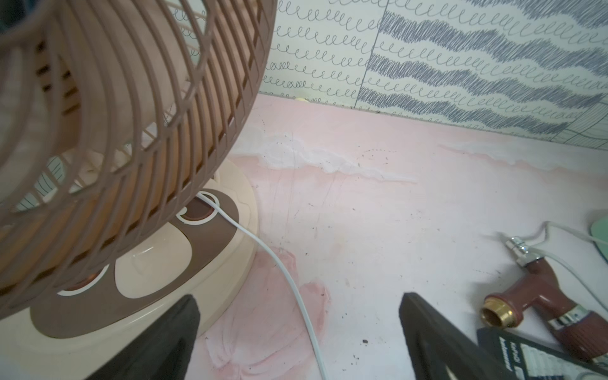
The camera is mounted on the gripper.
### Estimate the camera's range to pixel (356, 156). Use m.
It's 0.329m away.

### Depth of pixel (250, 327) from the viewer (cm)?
It's 18.5cm away.

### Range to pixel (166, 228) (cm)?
Roughly 19.7cm.

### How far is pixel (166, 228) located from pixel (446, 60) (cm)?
That's roughly 46.8cm.

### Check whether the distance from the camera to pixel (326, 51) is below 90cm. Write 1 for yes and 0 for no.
1

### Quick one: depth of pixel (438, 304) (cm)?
I'd say 21.3cm.

